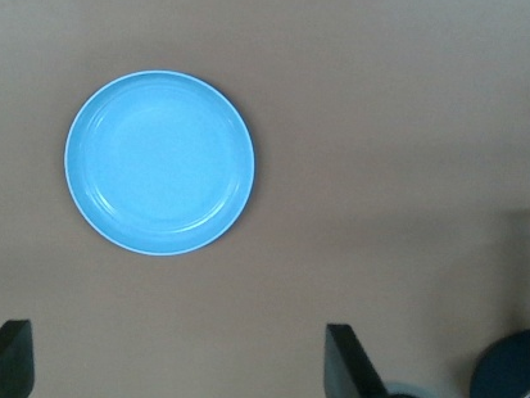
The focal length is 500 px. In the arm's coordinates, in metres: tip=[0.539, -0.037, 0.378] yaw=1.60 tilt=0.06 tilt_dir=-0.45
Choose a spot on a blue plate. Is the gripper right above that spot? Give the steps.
Blue plate: at (159, 164)
Going straight down, the gripper lands at: (212, 151)
Gap right in the image ≈ -0.057 m
Gap up in the image ≈ -0.014 m
Image right, in the arm's axes = (cos(yaw), sin(yaw)) = (cos(1.60), sin(1.60)) = (-0.029, 1.000)
Image up, in the arm's axes = (-sin(yaw), cos(yaw)) = (-1.000, -0.029)
Move = gap right × image right + gap up × image up = -0.057 × (-0.029, 1.000) + (-0.014) × (-1.000, -0.029) = (0.016, -0.057) m
Target = tip + move = (0.539, -0.037) + (0.016, -0.057) = (0.555, -0.094) m
Length of the move = √(0.016² + (-0.057)²) = 0.059 m
Lined up (within 0.02 m)? 0.059 ≥ 0.02, so no
